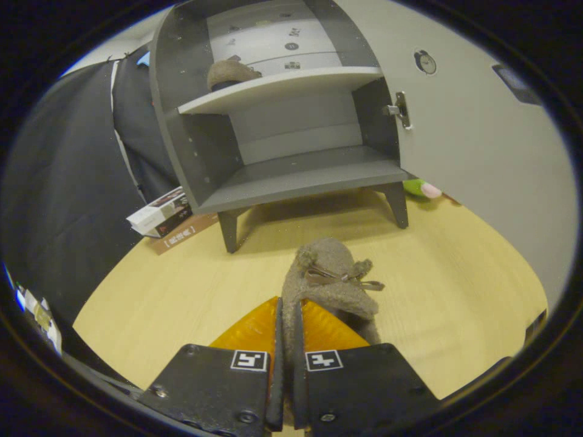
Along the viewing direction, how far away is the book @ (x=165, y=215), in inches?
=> 18.1 in
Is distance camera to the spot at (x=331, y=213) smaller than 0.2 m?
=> No
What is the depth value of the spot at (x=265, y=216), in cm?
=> 46.0 cm
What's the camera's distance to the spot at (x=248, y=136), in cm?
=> 43.5 cm
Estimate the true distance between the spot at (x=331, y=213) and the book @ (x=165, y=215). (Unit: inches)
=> 17.1 in
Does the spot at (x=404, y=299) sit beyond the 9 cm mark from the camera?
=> Yes
